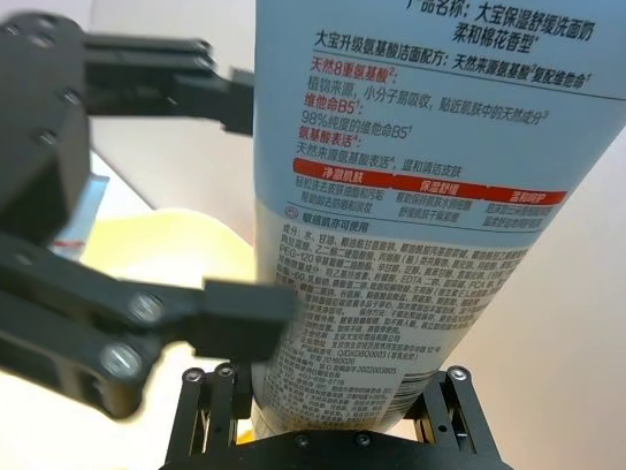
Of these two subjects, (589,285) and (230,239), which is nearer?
(589,285)

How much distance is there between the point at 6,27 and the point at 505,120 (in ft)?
0.40

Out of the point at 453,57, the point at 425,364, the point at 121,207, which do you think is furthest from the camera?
the point at 121,207

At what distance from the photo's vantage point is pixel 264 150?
86mm

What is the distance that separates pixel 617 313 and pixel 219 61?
1.423 ft

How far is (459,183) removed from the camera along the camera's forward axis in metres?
0.08

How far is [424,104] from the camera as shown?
0.246 feet

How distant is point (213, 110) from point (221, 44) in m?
0.40

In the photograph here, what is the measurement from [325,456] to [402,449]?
0.02 m

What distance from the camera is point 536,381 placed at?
13.51 inches

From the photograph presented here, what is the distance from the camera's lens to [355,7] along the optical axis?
2.64 inches

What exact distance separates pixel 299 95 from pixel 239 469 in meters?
0.09

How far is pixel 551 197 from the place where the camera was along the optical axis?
0.09 m

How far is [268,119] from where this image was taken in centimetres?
8.2

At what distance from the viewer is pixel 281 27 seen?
0.07 metres

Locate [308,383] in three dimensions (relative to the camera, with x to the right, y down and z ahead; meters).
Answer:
(-0.001, 0.039, 0.119)

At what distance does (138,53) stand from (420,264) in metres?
0.10

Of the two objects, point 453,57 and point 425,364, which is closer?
point 453,57

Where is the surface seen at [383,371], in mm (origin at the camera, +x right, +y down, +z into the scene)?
(18, 35, 116)

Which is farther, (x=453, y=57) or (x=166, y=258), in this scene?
(x=166, y=258)

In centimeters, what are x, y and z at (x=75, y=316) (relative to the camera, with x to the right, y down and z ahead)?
(-4.0, 1.4, 7.4)

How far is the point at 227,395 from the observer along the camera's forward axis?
0.451 ft

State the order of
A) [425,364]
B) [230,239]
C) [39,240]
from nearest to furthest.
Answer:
[39,240], [425,364], [230,239]
